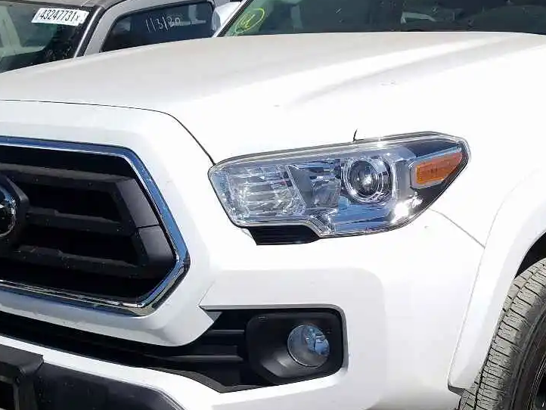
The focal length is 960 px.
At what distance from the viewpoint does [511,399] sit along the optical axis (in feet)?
7.45

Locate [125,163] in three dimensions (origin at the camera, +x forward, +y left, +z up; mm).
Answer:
(2182, 324, 90)

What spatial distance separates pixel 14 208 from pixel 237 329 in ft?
2.18

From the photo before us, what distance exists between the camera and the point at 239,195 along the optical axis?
2.10 m

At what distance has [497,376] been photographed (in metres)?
2.25

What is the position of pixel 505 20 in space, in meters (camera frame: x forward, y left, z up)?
(3.20, -0.78, 0.62)

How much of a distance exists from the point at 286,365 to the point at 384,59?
39.0 inches

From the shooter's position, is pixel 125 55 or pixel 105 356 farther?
pixel 125 55

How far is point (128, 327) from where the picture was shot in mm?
2199

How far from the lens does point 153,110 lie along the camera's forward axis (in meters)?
2.24

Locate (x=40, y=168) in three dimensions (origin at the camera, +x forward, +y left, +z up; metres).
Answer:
(2.36, 0.55, 0.09)

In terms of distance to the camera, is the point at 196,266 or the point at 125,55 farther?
the point at 125,55

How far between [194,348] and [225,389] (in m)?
0.11

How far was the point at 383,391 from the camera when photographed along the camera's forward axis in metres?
2.03

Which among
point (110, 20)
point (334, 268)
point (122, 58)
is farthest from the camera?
point (110, 20)

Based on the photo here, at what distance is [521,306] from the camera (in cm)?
233

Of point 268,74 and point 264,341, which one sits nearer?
point 264,341

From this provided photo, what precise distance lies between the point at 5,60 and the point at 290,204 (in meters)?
4.06

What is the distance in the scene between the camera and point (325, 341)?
2.08 m

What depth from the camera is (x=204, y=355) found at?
2150 mm

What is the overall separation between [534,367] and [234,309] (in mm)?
805

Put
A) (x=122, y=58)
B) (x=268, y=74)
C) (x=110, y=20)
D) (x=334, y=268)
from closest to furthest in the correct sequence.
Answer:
(x=334, y=268), (x=268, y=74), (x=122, y=58), (x=110, y=20)

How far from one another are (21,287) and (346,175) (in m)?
0.89
